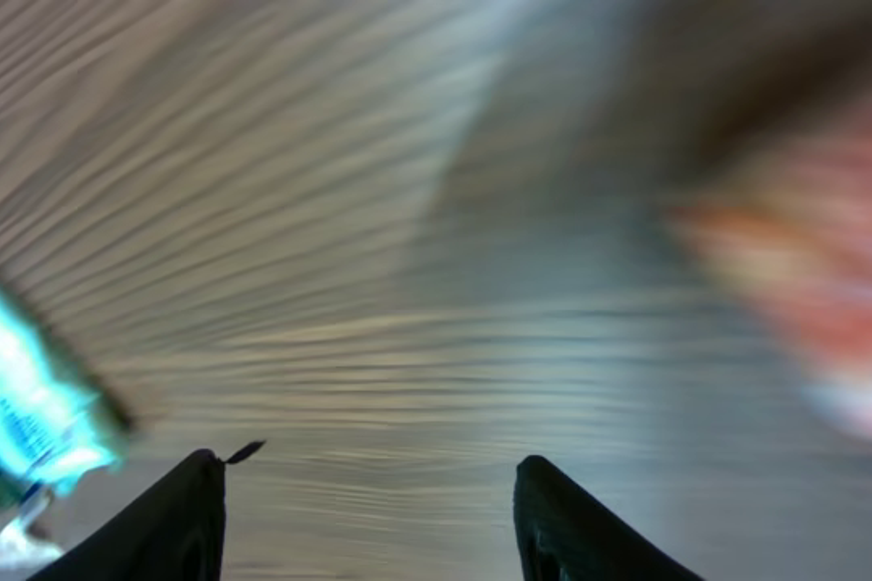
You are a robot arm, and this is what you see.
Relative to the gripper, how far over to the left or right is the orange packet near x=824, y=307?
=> Right: 104 millimeters.
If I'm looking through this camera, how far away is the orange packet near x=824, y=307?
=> 122 millimeters.
